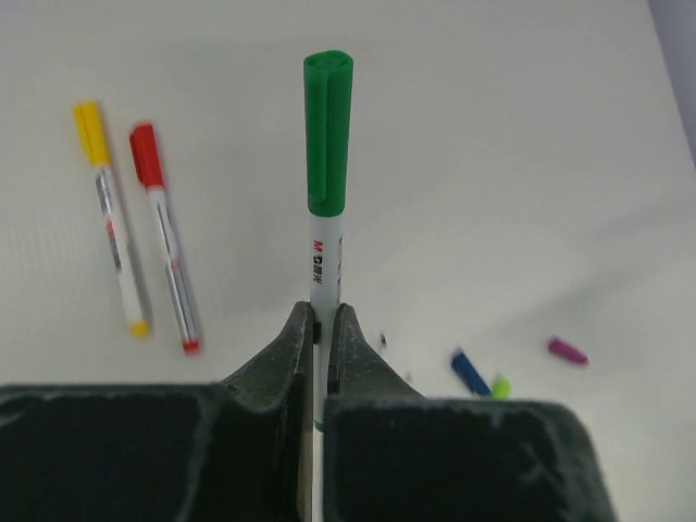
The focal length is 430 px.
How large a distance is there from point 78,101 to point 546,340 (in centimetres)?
39.4

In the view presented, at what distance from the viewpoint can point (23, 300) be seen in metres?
0.223

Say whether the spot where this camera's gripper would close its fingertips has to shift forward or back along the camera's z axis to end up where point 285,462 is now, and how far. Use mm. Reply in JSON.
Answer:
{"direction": "back", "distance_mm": 94}

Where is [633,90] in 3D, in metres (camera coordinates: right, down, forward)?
(0.342, -0.207, 0.503)

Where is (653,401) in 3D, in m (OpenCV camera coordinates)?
(0.307, 0.138, 0.422)

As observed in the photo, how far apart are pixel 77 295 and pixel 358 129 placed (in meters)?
0.221

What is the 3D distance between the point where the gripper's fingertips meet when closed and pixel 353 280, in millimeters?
157

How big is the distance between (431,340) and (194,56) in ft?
0.863

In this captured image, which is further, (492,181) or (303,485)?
(492,181)

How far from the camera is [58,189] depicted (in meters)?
0.239

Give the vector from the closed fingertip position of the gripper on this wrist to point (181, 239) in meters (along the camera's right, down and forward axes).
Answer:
(-0.103, -0.034, 0.112)

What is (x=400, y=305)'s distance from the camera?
31.9 cm

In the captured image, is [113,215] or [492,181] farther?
[492,181]

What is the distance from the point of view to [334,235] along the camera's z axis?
0.122 meters

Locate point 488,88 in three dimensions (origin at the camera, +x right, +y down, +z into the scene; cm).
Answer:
(13.4, -16.6, 39.9)

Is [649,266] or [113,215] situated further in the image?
[649,266]

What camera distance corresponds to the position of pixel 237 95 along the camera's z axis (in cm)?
29.3

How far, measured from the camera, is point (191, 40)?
0.286 meters

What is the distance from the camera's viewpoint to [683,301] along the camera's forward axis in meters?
0.473

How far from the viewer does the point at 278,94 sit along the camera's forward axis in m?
0.307

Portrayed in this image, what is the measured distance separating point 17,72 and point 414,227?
0.272 metres

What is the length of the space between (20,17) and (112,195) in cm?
11.7

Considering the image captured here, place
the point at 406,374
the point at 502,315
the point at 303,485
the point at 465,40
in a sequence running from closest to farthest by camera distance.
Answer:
the point at 303,485 < the point at 406,374 < the point at 502,315 < the point at 465,40

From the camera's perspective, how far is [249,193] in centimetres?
28.5

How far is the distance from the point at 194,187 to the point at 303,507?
23.1 centimetres

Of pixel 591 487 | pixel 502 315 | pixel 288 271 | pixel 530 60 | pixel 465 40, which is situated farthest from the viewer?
pixel 530 60

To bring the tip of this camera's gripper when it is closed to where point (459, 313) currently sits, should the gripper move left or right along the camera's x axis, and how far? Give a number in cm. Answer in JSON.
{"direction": "right", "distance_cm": 8.9}
